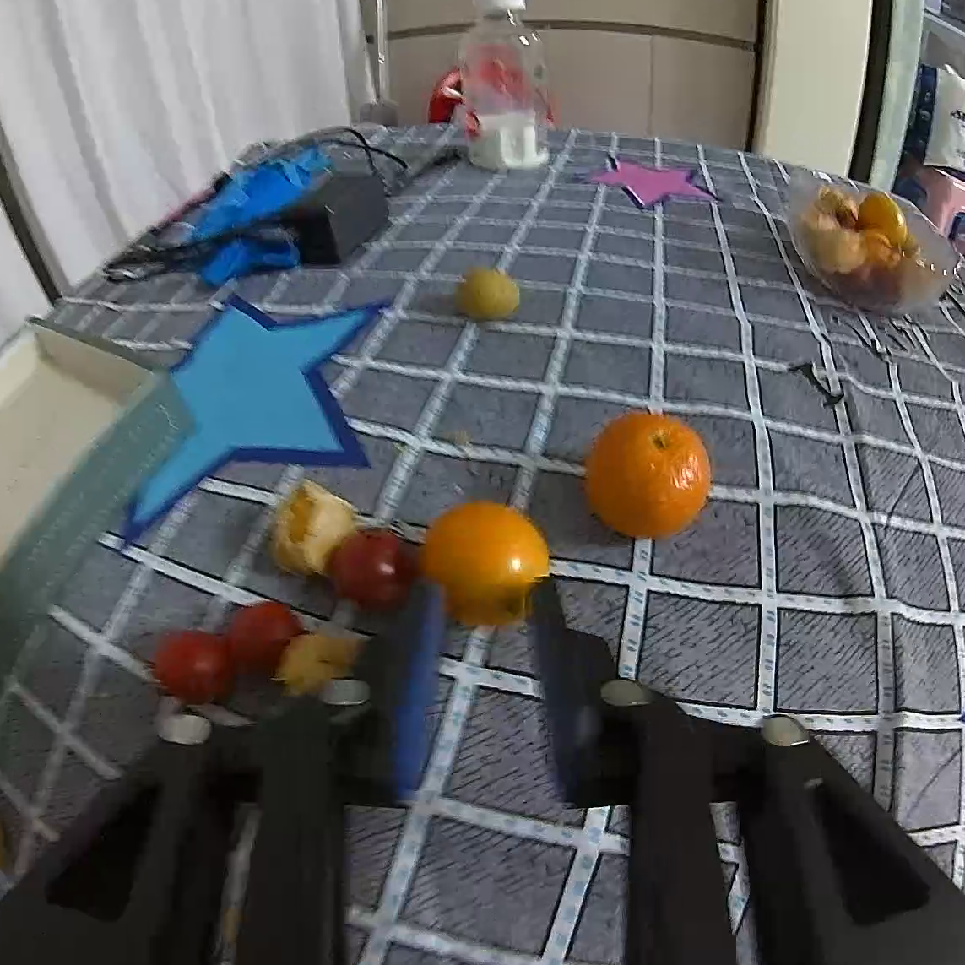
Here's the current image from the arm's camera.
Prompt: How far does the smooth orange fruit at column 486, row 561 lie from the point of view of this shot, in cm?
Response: About 11cm from the camera.

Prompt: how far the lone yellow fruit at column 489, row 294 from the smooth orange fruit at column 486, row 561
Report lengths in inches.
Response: They're about 6in apart.

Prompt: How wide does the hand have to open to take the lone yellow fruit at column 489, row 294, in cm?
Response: Best guess: 3cm.

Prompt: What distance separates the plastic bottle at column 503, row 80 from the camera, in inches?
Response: The camera is 13in from the plastic bottle at column 503, row 80.

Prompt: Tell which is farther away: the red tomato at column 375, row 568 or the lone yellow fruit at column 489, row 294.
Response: The lone yellow fruit, it's more distant.

